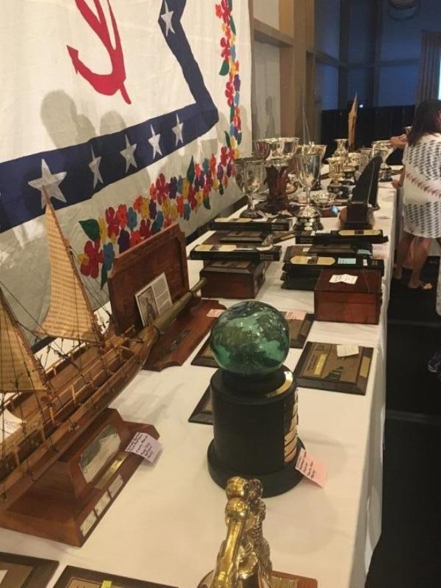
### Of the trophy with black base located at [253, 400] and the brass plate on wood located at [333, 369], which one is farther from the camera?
The brass plate on wood

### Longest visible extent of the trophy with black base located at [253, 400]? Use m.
0.35 m

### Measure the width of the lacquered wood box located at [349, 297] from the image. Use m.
0.17 m

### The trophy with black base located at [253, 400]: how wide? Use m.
0.15 m

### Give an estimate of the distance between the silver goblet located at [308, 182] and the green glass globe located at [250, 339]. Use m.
1.80 m

